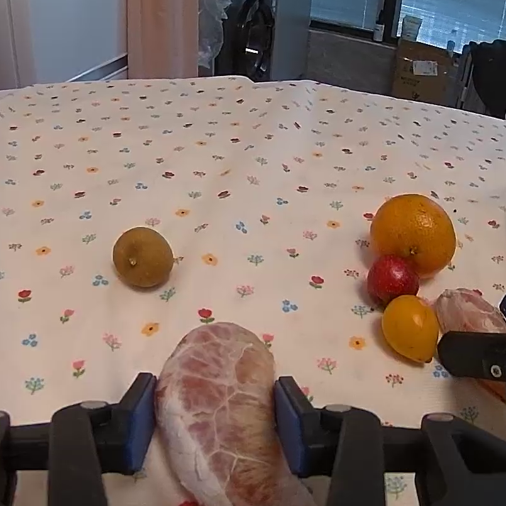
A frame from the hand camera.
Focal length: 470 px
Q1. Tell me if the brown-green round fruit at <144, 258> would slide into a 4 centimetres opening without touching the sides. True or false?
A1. true

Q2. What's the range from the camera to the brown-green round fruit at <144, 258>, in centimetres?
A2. Roughly 20.2 centimetres from the viewpoint.

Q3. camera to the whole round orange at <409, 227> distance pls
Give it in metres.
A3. That's 0.204 metres.

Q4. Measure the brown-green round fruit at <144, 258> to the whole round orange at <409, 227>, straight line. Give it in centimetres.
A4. 12.2 centimetres or so.

